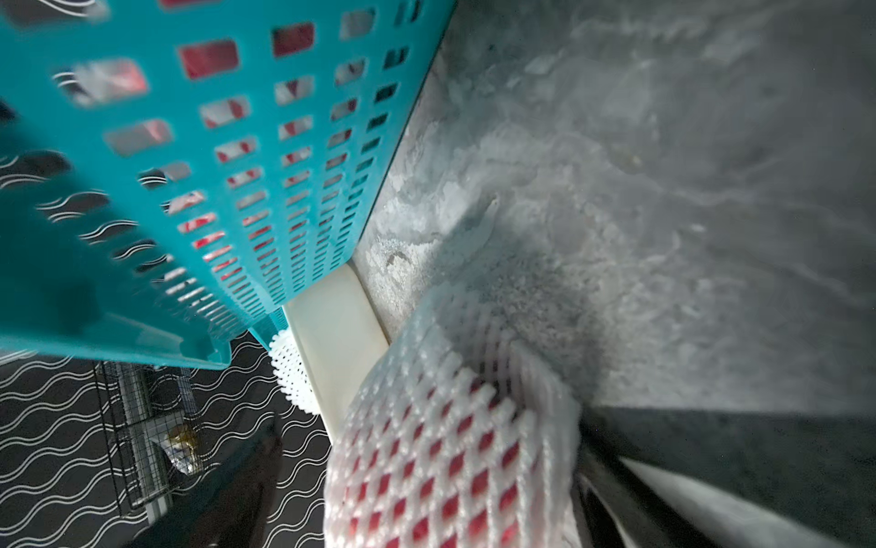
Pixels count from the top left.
### how much do we shift the wrist sideways to center the fingers on the teal plastic basket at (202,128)
Left by 0.04 meters

### Give the depth of the teal plastic basket relative to the camera.
0.06 meters

### What vertical offset, in the gripper frame, lies between the teal plastic basket and the gripper's approach axis?
Up by 0.08 meters

